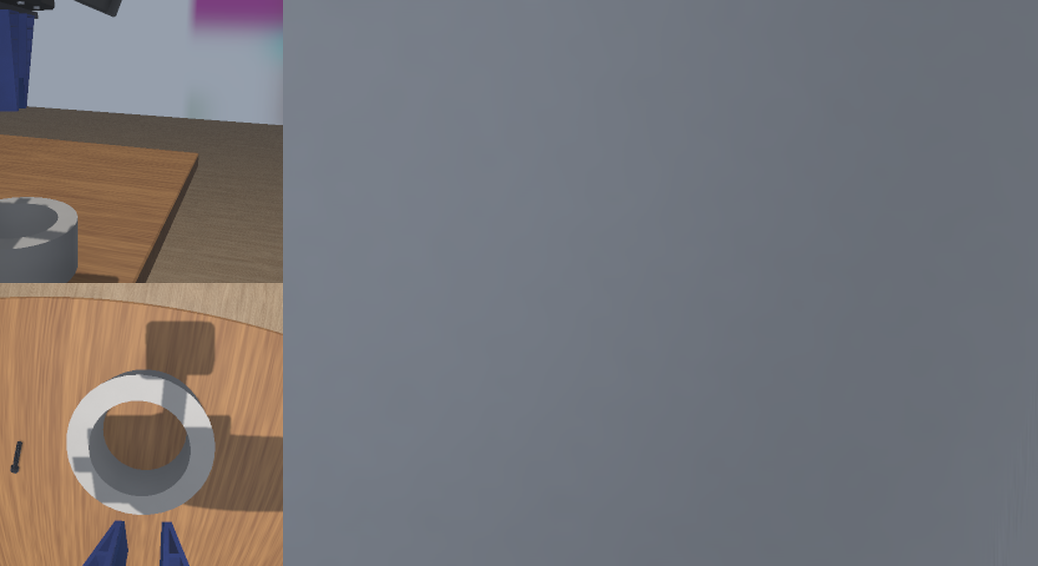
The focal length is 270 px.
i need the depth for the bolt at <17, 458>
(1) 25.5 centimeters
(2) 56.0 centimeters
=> (1)
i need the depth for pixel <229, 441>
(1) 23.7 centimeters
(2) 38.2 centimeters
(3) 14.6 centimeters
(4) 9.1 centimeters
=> (1)
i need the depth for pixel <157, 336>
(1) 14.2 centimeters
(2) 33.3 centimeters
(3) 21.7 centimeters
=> (3)
